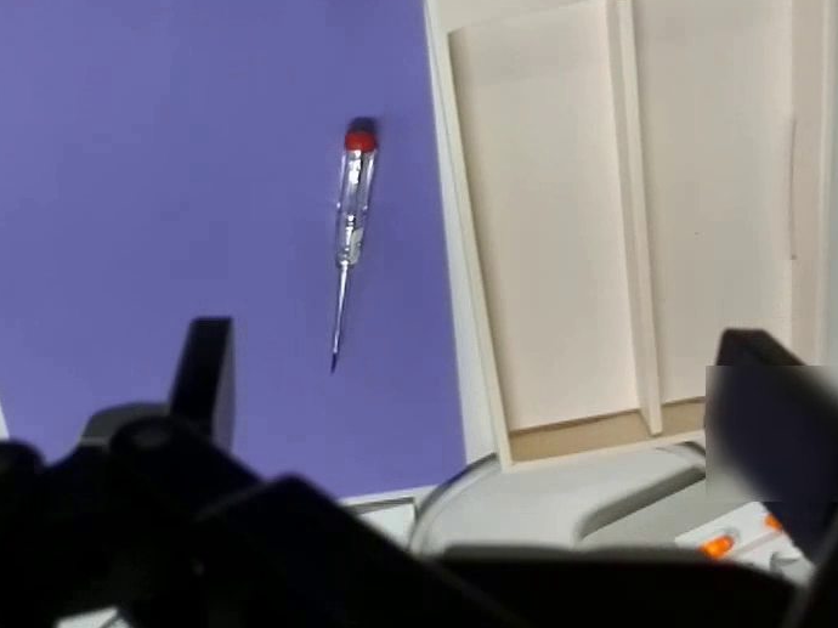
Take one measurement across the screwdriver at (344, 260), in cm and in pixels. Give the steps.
Real size ≈ 14.4 cm
Edges: (330, 371), (364, 119)
Apparent size = sqrt((364 - 330)^2 + (371 - 119)^2) = 254 px
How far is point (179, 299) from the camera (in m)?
0.484
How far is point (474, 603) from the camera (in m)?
0.078
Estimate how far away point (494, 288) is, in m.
0.484
